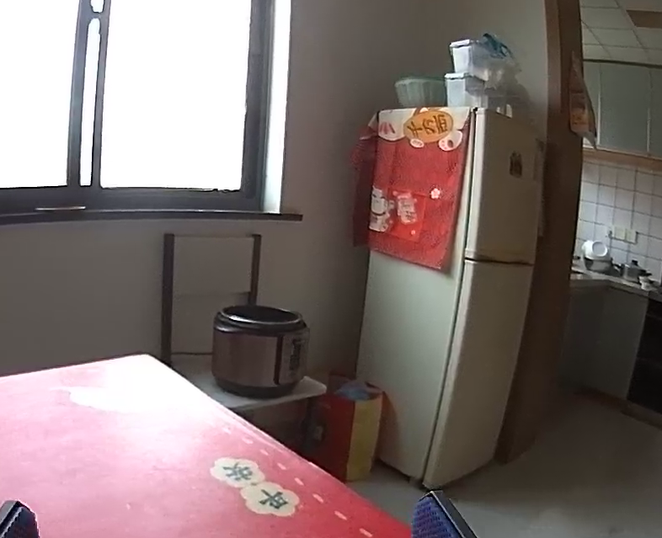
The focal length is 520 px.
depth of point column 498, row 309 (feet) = 6
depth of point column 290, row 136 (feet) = 6
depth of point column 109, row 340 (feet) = 5
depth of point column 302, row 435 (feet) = 6
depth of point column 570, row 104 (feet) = 6
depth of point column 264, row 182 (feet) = 6
